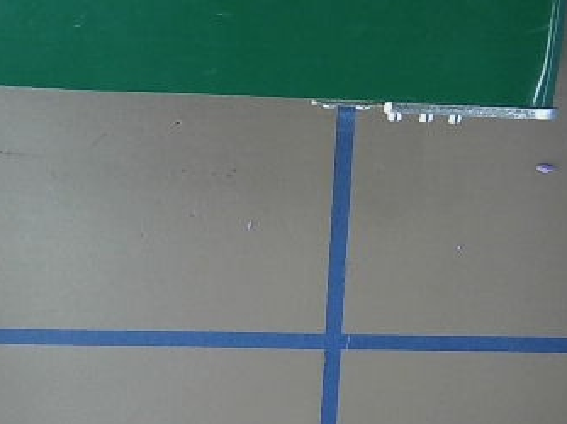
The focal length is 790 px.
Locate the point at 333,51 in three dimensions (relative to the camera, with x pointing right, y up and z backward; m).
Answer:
(0.022, 0.072, -0.355)

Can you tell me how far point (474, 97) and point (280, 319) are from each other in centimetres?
17.9

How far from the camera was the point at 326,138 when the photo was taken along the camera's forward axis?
0.437 metres

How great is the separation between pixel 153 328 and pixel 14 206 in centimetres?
10.7

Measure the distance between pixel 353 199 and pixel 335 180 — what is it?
0.050 ft

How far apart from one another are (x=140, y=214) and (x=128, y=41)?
0.123m

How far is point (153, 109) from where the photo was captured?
43.0 centimetres

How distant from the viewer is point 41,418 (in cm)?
47.7

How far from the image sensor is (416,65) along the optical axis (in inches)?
14.09

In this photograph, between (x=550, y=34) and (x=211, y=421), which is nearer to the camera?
(x=550, y=34)

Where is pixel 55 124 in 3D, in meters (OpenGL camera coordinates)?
(-0.126, 0.048, -0.431)

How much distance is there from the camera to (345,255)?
0.455 m

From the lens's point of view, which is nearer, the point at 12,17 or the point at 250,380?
the point at 12,17

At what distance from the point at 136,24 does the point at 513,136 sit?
0.712 feet

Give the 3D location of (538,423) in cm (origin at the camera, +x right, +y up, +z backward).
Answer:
(15.9, -13.1, -48.8)

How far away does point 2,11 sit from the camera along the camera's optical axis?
0.346m

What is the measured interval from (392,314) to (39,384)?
0.712 feet

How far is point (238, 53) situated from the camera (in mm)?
354

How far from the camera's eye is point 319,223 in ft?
1.476

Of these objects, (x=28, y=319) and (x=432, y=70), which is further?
(x=28, y=319)

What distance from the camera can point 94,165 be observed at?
0.438 metres
